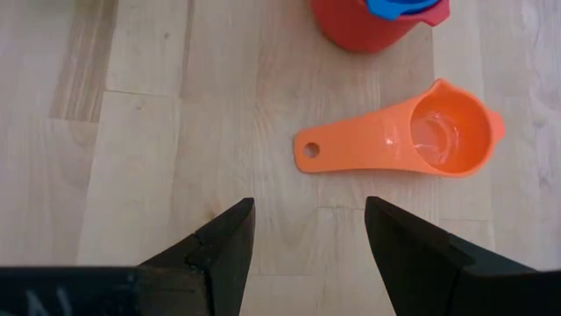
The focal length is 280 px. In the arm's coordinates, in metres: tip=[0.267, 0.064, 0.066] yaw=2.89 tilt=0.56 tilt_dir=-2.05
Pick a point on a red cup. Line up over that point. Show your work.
Red cup: pixel (359, 31)
Spot straight below the gripper: (282, 208)
Gap right in the image ~ 0.046 m
Gap up in the image ~ 0.113 m
Image right, in the arm's axes = (cos(yaw), sin(yaw)) = (cos(2.89), sin(2.89)) = (-0.969, 0.249)
Image up, in the arm's axes = (-sin(yaw), cos(yaw)) = (-0.249, -0.969)
Move = gap right * image right + gap up * image up = 0.046 * (-0.969, 0.249) + 0.113 * (-0.249, -0.969) = (-0.073, -0.098) m
Target = tip + move = (0.267, 0.064) + (-0.073, -0.098) = (0.194, -0.034) m
Distance to move = sqrt((-0.073)**2 + (-0.098)**2) = 0.122 m
Lined up before the move (within 0.02 m)? 0.122 >= 0.02, so no
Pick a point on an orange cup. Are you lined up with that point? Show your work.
Orange cup: pixel (433, 135)
Spot straight below the gripper: (282, 208)
Gap right in the image ~ 0.110 m
Gap up in the image ~ 0.053 m
Image right, in the arm's axes = (cos(yaw), sin(yaw)) = (cos(2.89), sin(2.89)) = (-0.969, 0.249)
Image up, in the arm's axes = (-sin(yaw), cos(yaw)) = (-0.249, -0.969)
Move = gap right * image right + gap up * image up = 0.110 * (-0.969, 0.249) + 0.053 * (-0.249, -0.969) = (-0.120, -0.024) m
Target = tip + move = (0.267, 0.064) + (-0.120, -0.024) = (0.147, 0.040) m
Distance to move = sqrt((-0.120)**2 + (-0.024)**2) = 0.122 m
Lined up (within 0.02 m)? 0.122 >= 0.02, so no
